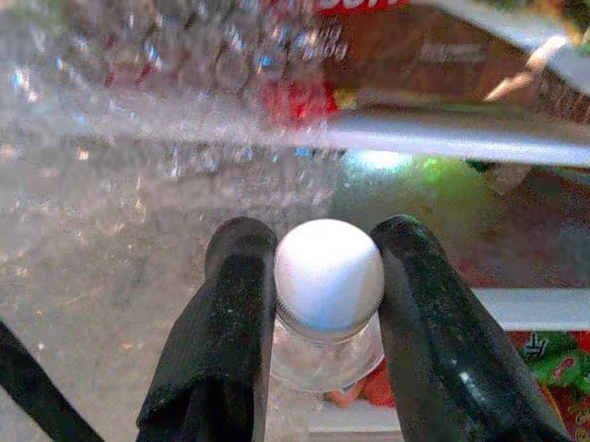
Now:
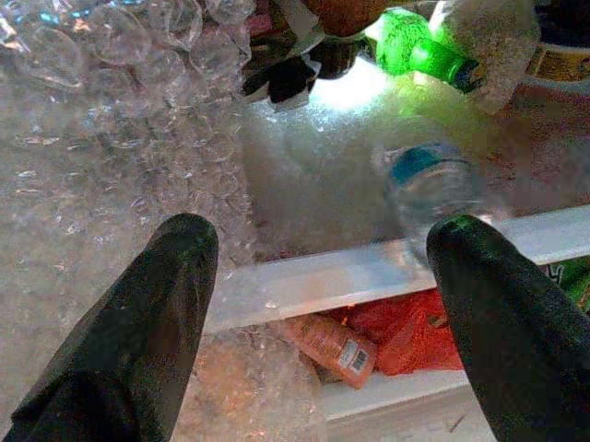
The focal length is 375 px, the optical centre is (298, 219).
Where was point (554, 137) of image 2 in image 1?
[556, 223]
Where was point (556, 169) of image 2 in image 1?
[547, 253]
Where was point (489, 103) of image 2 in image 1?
[503, 182]
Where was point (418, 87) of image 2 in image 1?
[444, 157]
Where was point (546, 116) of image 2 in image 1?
[555, 202]
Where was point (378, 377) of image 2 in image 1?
[363, 404]
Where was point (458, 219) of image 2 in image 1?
on the gripper
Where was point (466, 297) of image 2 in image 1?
on the gripper
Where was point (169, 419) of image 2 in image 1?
on the gripper
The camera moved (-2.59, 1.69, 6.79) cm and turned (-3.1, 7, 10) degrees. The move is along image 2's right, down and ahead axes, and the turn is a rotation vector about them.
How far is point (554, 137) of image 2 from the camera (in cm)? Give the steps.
Same point in image 1: (556, 223)
Lens distortion: small
Without the rotation = (556, 223) rotated by (3.1, -7, -10) degrees = (490, 165)
Parallax in x = 490 - 554 = -64 px
Pixels from centre = 490 - 298 = 192 px
Depth = (focal length * move right - pixels from centre * move ahead) / parallax = (375 * (-2.59) - 192 * 6.79) / (-64) = (-971.25 - 1303.68) / (-64) = -2274.93 / (-64) = 35.5 cm
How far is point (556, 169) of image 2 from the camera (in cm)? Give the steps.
Same point in image 1: (547, 253)
Lens distortion: small
Without the rotation = (547, 253) rotated by (3.1, -7, -10) degrees = (486, 194)
Parallax in x = 486 - 556 = -70 px
Pixels from centre = 486 - 298 = 188 px
Depth = (focal length * move right - pixels from centre * move ahead) / parallax = (375 * (-2.59) - 188 * 6.79) / (-70) = (-971.25 - 1276.52) / (-70) = -2247.77 / (-70) = 32.1 cm
